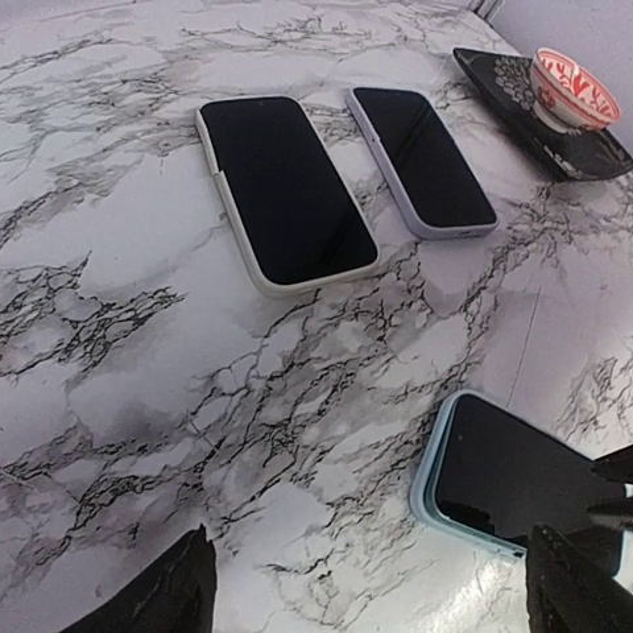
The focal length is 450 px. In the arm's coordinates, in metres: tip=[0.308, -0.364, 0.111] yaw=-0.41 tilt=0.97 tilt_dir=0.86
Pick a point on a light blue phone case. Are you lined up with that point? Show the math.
Light blue phone case: at (423, 491)
Going straight down, the gripper lands at: (281, 547)
Gap right in the picture ≈ 0.067 m
Gap up in the picture ≈ 0.027 m
Picture right, in the arm's axes = (cos(yaw), sin(yaw)) = (cos(-0.41), sin(-0.41)) = (0.917, -0.399)
Picture up, in the arm's axes = (-sin(yaw), cos(yaw)) = (0.399, 0.917)
Move = gap right · picture right + gap up · picture up = 0.067 · (0.917, -0.399) + 0.027 · (0.399, 0.917) = (0.072, -0.002) m
Goal = tip + move = (0.308, -0.364) + (0.072, -0.002) = (0.380, -0.366) m
Distance to move = √(0.072² + (-0.002)²) = 0.072 m
Lined up (within 0.02 m)? 0.072 ≥ 0.02, so no
